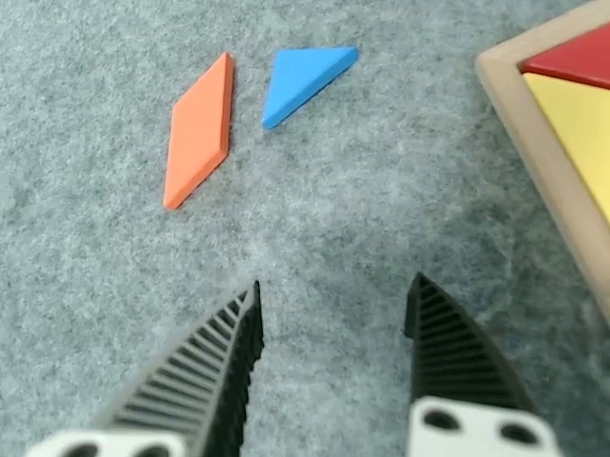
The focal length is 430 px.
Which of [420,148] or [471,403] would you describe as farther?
[420,148]

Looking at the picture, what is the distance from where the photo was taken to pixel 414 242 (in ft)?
0.526

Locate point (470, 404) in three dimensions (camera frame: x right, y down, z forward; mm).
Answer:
(31, 33, 84)

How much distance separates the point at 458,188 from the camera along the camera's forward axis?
160 mm

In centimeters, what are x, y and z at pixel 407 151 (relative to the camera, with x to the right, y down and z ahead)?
(4.0, -3.0, 16.9)

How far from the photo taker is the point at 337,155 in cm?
17.5

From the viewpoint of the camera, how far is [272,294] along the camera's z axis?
17.3 centimetres

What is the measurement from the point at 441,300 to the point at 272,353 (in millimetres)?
78

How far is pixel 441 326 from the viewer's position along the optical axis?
107 mm

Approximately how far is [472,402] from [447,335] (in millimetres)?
19

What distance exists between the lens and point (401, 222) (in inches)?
6.42

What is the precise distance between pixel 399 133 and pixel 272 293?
8.1 cm

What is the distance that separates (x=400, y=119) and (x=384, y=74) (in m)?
0.023

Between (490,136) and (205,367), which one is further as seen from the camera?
(490,136)

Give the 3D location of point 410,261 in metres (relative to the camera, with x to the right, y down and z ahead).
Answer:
(0.039, 0.012, 0.159)

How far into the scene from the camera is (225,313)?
113mm

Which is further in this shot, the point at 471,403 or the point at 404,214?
the point at 404,214

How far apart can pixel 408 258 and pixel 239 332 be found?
0.256ft

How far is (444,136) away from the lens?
6.57 inches

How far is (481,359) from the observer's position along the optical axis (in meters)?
0.095

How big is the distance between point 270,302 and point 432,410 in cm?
9.8
